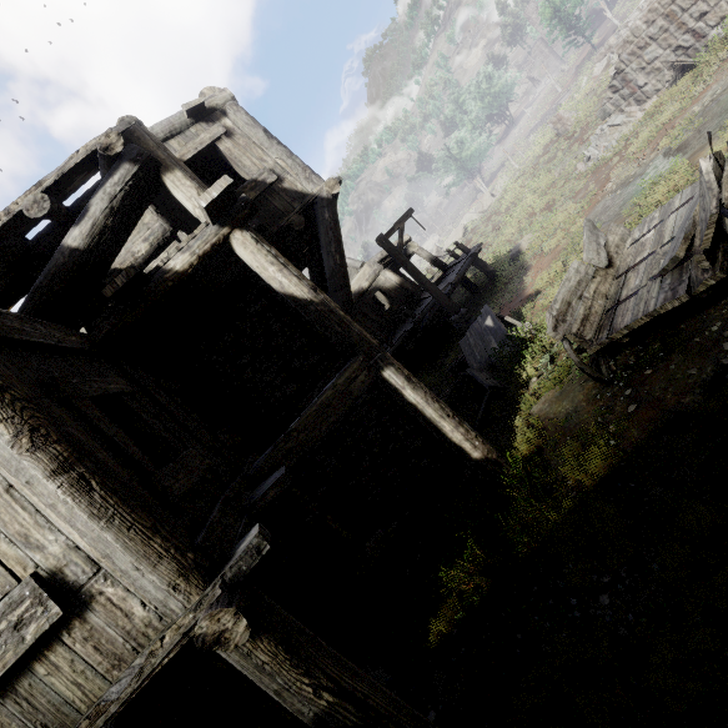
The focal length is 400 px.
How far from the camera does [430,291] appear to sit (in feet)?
42.5

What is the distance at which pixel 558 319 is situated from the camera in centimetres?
520

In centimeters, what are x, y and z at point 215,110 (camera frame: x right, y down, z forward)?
(-289, -495, 768)

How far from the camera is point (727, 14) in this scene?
11.8 meters

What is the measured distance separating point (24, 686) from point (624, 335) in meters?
6.27

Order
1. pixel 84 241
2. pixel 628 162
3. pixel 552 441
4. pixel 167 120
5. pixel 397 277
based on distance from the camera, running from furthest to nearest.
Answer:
pixel 397 277 > pixel 628 162 > pixel 167 120 > pixel 552 441 > pixel 84 241

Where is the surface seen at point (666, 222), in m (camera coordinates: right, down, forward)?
(4.18, -1.96, 5.57)

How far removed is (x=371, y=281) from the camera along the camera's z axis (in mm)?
18773

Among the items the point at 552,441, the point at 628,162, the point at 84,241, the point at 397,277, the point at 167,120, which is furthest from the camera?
the point at 397,277

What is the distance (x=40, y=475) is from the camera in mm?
2577

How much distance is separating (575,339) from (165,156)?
5.83 m

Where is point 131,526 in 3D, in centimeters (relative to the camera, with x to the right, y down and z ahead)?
(-156, 109, 268)

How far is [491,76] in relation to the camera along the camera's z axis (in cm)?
7952

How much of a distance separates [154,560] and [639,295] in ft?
18.1

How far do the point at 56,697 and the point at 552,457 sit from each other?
547 cm

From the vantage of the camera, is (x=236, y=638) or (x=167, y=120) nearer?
(x=236, y=638)

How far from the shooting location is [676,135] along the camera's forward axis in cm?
1065

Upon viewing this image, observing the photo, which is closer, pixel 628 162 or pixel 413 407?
pixel 413 407

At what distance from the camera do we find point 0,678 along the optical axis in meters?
2.54

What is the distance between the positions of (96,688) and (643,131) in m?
18.3

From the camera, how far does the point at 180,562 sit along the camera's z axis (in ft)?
8.94

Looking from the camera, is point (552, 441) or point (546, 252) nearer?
point (552, 441)

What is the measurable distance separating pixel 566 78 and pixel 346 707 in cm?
7966
